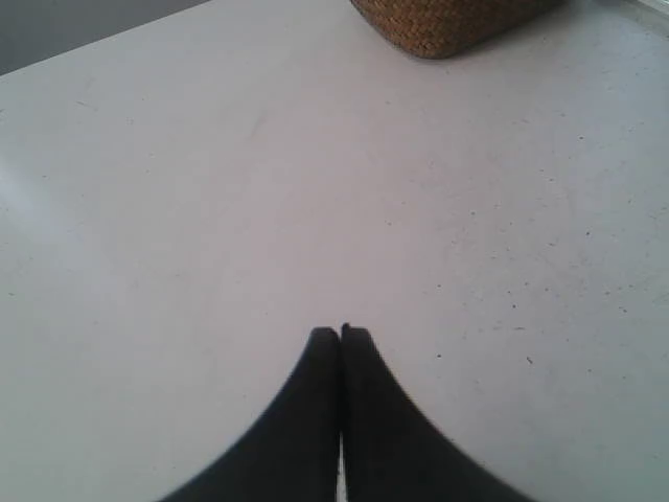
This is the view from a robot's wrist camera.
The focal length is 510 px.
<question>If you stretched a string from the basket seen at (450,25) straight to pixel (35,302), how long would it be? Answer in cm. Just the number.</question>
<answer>35.1</answer>
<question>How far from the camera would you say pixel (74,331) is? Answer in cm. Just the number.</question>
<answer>30.9</answer>
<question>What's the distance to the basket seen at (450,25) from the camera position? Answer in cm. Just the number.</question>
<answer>39.4</answer>
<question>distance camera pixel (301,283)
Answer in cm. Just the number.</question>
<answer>29.4</answer>
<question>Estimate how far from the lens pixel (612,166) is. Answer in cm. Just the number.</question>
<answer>30.1</answer>
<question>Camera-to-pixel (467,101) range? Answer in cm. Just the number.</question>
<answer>37.9</answer>
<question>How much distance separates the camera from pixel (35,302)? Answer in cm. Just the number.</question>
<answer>33.5</answer>
